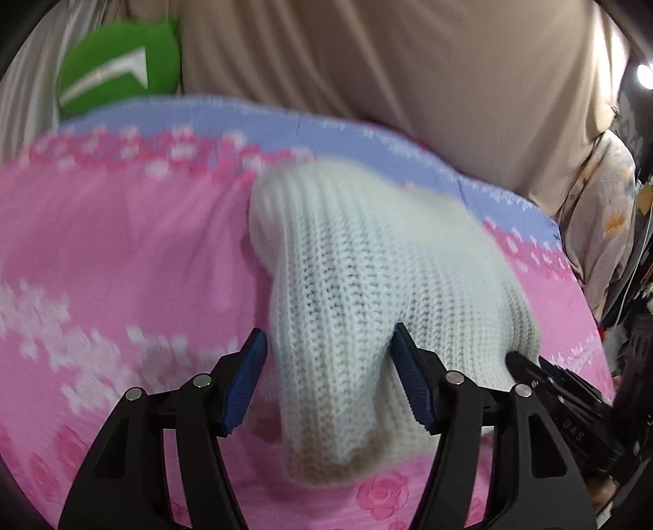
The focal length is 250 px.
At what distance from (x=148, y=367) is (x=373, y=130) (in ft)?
1.60

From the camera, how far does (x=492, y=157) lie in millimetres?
497

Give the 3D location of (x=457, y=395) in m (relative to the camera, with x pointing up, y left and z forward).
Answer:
(-0.040, -0.041, 0.063)

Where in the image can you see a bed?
[102, 265]

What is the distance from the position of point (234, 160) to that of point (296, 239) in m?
0.20

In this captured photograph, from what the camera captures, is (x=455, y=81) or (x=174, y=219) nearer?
(x=174, y=219)

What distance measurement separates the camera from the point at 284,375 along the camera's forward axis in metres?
0.11

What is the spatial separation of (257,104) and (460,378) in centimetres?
60.3

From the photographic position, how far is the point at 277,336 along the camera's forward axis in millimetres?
113

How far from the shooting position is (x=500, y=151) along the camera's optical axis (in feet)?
1.57

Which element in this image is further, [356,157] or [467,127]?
[467,127]

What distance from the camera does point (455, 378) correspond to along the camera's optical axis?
0.07 m

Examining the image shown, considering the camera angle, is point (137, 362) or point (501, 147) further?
point (501, 147)

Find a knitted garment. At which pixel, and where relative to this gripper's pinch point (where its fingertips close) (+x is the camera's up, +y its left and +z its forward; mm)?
(367, 285), offset (26, -20, -14)

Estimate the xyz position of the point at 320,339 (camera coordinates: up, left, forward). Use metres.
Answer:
(-0.032, 0.002, 0.106)

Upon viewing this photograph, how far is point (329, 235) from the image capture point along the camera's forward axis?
0.13 meters

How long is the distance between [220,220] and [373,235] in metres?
0.14

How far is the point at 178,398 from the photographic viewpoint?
6.1 centimetres

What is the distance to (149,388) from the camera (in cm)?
10.5
